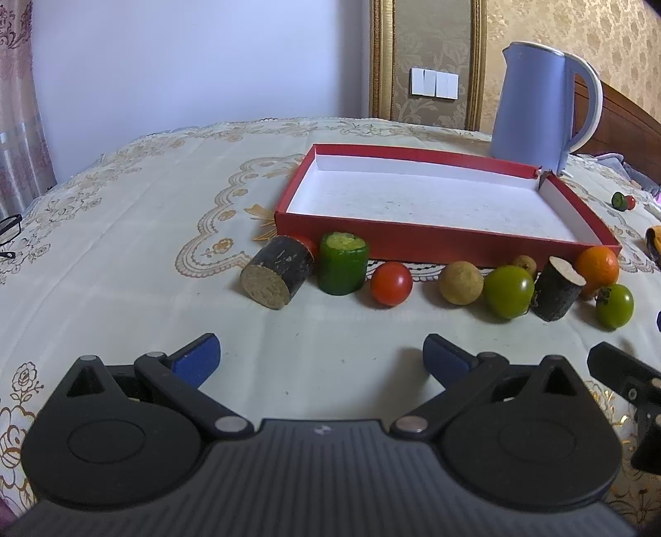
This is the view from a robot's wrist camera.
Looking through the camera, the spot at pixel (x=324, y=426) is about 61 millimeters away.
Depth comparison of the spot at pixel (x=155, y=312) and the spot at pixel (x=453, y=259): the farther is the spot at pixel (x=453, y=259).
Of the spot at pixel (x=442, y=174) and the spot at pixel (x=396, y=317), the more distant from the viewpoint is the spot at pixel (x=442, y=174).
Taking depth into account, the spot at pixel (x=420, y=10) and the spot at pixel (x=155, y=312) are 1031 millimeters apart.
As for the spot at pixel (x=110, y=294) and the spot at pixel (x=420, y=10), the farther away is the spot at pixel (x=420, y=10).
